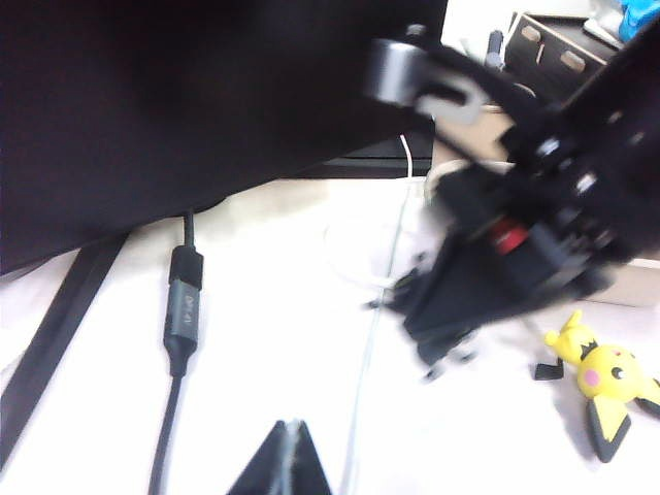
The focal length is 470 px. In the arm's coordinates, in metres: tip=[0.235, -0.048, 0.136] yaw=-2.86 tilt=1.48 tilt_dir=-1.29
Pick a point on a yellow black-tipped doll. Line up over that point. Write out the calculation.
Yellow black-tipped doll: pixel (602, 377)
Spot straight below the gripper: below the picture
Offset right in the picture ≈ 0.143 m
Offset up in the picture ≈ 0.103 m
Picture right, in the arm's axes = (cos(yaw), sin(yaw)) = (cos(-2.86), sin(-2.86)) = (-0.961, -0.278)
Picture up, in the arm's axes = (-sin(yaw), cos(yaw)) = (0.278, -0.961)
Move = offset right · picture right + offset up · picture up = 0.143 · (-0.961, -0.278) + 0.103 · (0.278, -0.961) = (-0.109, -0.139) m
Target = tip + move = (0.235, -0.048) + (-0.109, -0.139) = (0.126, -0.187) m
Length of the move = √((-0.109)² + (-0.139)²) = 0.177 m
Lined up before moving (within 0.02 m)? 0.177 ≥ 0.02, so no
